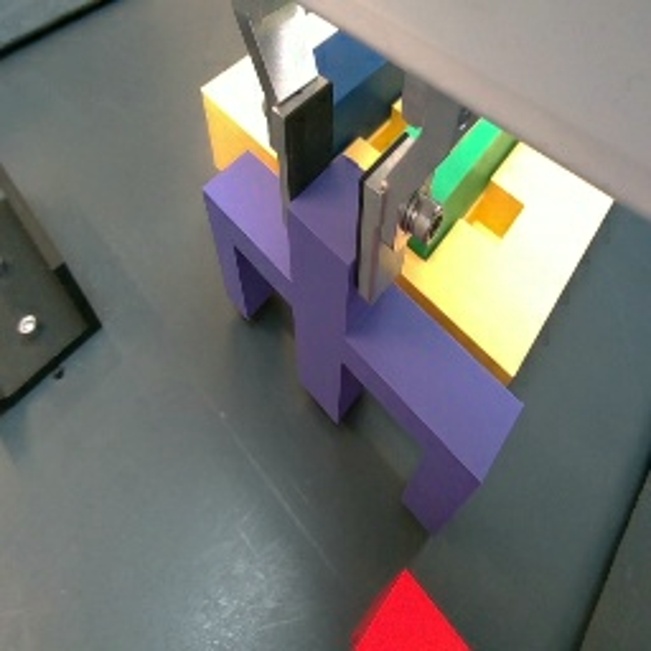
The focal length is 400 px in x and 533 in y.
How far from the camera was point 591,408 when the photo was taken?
23.2cm

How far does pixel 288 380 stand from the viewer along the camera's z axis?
23.5cm

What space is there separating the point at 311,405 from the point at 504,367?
104mm

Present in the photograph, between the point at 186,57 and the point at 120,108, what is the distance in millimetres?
74

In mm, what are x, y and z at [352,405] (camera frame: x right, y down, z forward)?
(20, 35, 229)

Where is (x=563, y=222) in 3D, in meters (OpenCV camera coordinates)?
(0.136, -0.043, 0.218)

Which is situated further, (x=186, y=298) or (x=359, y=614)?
(x=186, y=298)

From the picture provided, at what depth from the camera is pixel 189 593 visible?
0.19m

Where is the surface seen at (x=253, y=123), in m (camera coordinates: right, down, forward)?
(-0.041, -0.094, 0.247)

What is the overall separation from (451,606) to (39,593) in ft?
0.65

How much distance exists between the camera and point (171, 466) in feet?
0.70

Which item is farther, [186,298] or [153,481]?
[186,298]

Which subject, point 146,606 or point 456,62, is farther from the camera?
point 146,606

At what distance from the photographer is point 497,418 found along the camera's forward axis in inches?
6.05

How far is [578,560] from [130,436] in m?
0.24

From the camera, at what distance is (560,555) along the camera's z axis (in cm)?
19.9

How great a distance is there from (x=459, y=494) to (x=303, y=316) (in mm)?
89

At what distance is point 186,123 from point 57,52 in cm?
15.5

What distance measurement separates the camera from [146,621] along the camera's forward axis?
0.18m

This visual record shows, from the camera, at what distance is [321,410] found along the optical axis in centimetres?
22.8

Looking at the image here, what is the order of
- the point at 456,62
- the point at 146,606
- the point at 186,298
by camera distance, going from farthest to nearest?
the point at 186,298
the point at 146,606
the point at 456,62

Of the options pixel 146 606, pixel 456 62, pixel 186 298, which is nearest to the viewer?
pixel 456 62

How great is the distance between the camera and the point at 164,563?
19.4 centimetres
